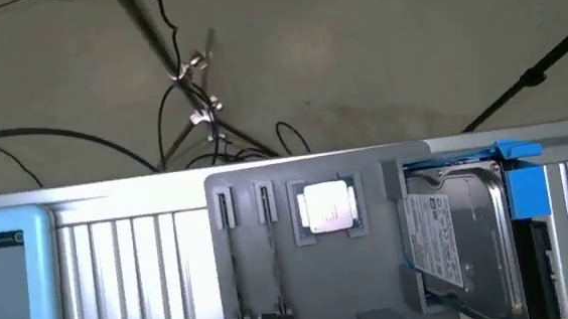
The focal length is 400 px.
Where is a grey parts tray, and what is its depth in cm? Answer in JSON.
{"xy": [329, 277], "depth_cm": 35.1}
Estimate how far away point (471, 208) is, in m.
0.23
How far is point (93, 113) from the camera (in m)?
1.23
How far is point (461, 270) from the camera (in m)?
0.25
